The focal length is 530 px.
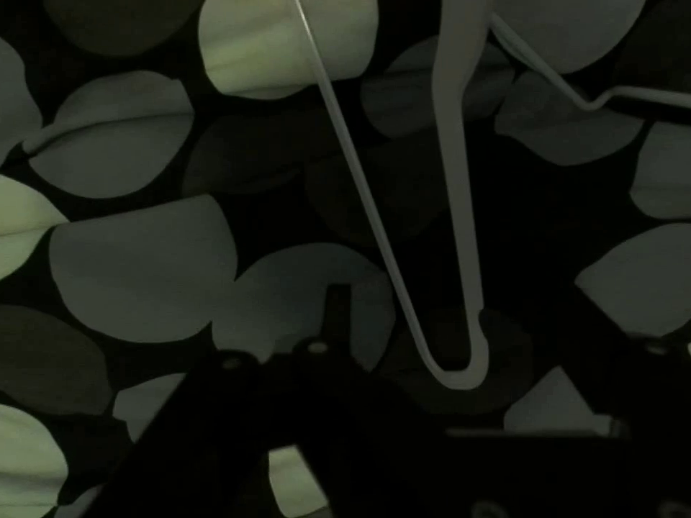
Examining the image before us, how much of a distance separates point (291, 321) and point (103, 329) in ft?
0.34

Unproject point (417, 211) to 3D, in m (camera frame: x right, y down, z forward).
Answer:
(0.038, -0.025, 0.274)

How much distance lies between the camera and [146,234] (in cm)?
27.2

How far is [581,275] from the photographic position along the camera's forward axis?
0.938ft

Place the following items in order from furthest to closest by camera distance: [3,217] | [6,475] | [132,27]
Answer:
[6,475] → [3,217] → [132,27]

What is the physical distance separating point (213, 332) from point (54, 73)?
0.495 feet

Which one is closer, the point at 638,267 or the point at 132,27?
the point at 132,27

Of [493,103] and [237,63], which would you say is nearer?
[237,63]

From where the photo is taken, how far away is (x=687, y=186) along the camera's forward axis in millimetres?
275

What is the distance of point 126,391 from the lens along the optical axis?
1.025 ft

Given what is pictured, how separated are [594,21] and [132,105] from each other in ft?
0.78

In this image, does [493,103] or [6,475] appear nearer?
[493,103]

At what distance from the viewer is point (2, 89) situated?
0.27 m

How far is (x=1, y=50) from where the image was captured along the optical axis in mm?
261

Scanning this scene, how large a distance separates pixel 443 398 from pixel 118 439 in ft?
0.68

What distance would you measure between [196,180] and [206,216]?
0.02 m

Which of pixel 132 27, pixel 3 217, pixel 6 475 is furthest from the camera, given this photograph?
pixel 6 475

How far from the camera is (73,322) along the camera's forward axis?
0.29 m

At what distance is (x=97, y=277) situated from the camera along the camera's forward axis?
0.28 meters

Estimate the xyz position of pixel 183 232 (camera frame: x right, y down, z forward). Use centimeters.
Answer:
(-8.3, -1.3, 27.1)

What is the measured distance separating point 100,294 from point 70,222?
0.04m

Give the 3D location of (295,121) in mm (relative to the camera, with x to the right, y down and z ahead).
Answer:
(-26, -71, 273)

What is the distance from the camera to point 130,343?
0.961 ft
